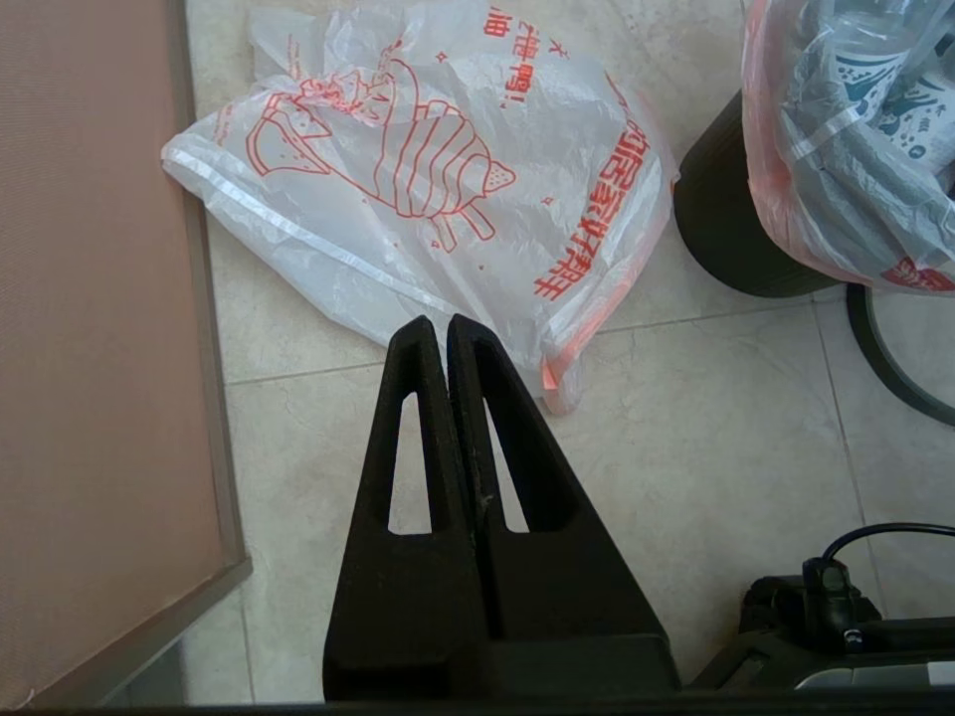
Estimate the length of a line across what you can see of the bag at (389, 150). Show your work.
Physical size: about 39.1 cm
Edges: (257, 84), (636, 274)
Apparent size = sqrt((636 - 257)^2 + (274 - 84)^2) = 424 px
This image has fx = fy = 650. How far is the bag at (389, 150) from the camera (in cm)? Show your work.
Depth = focal length * physical size / apparent size = 650 * 39.1 / 424 = 59.9 cm
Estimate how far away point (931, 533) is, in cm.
63.0
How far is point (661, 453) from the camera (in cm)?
65.8
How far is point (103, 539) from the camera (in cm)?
40.2
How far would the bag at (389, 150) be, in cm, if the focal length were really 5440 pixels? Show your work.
Depth = focal length * physical size / apparent size = 5440 * 39.1 / 424 = 501.7 cm
